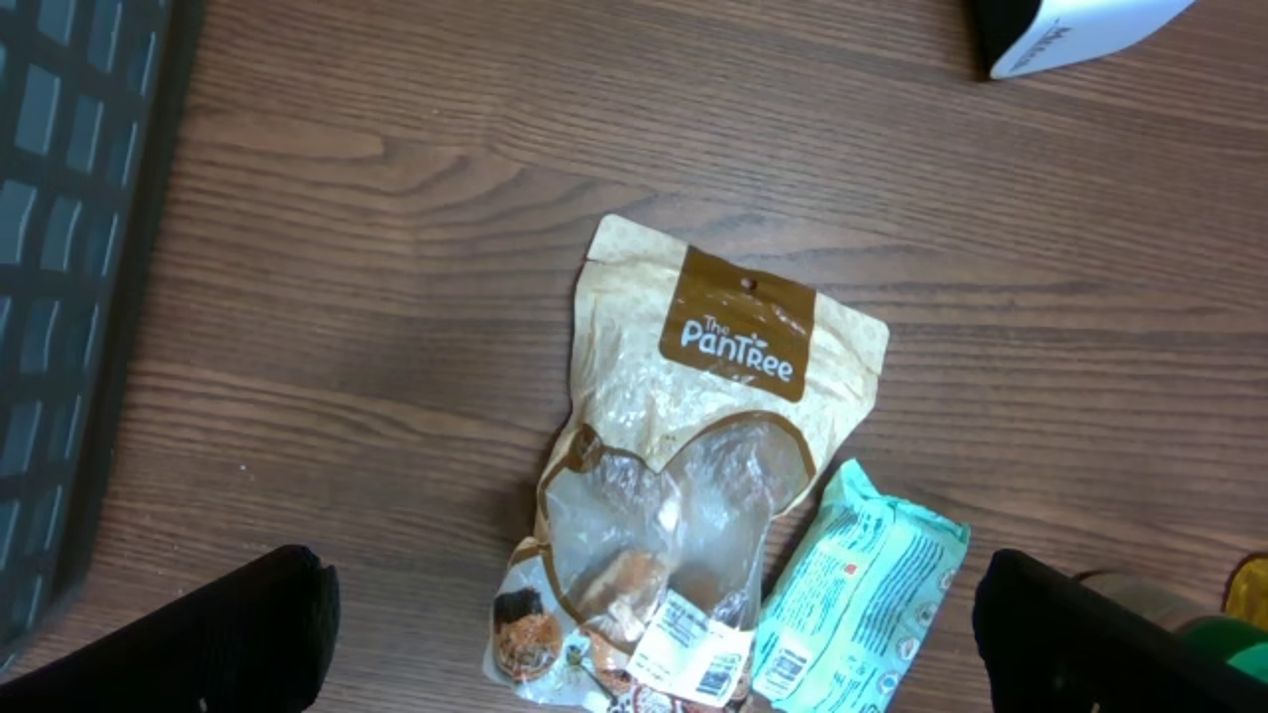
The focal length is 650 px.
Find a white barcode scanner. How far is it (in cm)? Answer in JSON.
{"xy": [1041, 36], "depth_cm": 29.0}
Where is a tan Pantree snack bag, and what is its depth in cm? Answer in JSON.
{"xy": [728, 363], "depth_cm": 28.5}
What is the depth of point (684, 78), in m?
0.316
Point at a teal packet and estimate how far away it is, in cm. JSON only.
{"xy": [864, 583], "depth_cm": 30.2}
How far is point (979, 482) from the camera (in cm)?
33.3
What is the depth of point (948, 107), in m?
0.329
